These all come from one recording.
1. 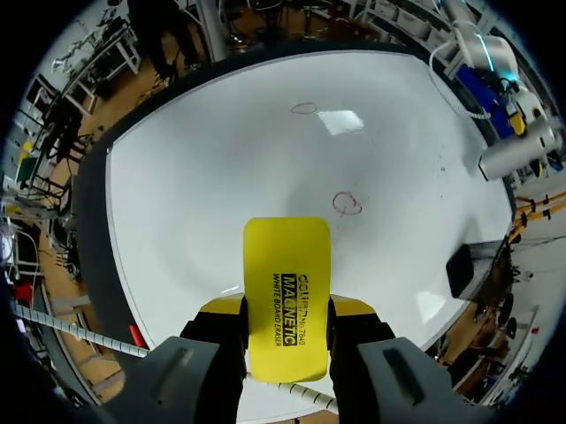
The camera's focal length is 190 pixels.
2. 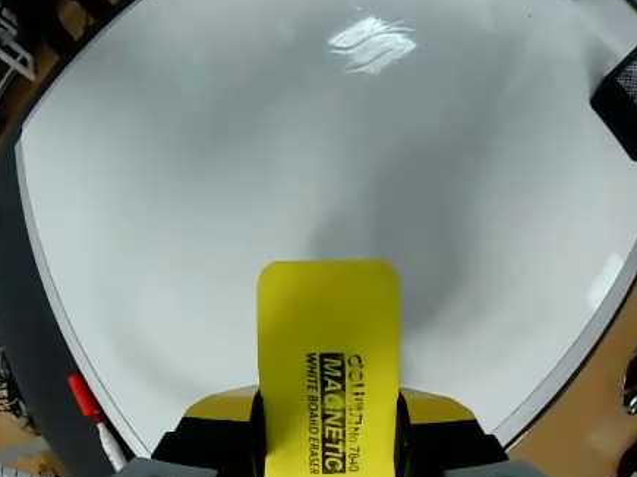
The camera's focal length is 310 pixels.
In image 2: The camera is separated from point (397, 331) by ten centimetres.
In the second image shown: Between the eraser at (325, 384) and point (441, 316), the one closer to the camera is the eraser at (325, 384).
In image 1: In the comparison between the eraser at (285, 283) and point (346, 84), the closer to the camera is the eraser at (285, 283).
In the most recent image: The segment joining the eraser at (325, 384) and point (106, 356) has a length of twenty centimetres.
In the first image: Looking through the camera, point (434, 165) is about twenty-four centimetres away.
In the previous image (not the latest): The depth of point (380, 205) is twenty-two centimetres.
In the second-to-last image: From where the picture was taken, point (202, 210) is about twenty-two centimetres away.
